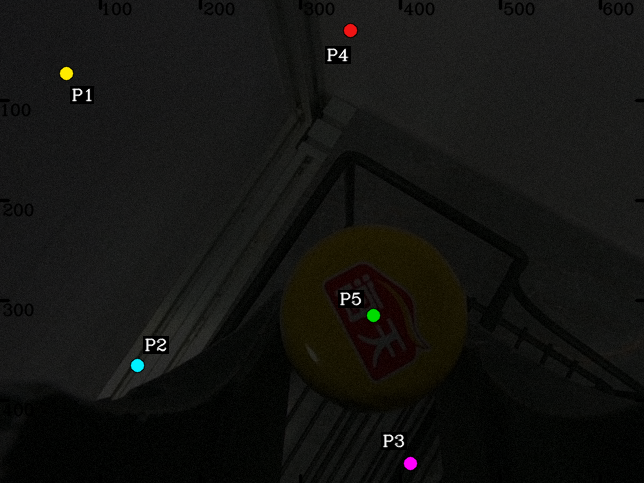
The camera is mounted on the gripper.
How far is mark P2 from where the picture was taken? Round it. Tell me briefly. 45 centimetres, roughly.
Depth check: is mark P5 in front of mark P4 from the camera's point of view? yes
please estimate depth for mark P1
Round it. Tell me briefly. Close to 24 centimetres.
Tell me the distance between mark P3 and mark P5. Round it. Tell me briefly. Close to 34 centimetres.
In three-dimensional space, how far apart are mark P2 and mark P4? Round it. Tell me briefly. Looks like 36 centimetres.
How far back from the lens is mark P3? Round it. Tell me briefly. About 38 centimetres from the camera.
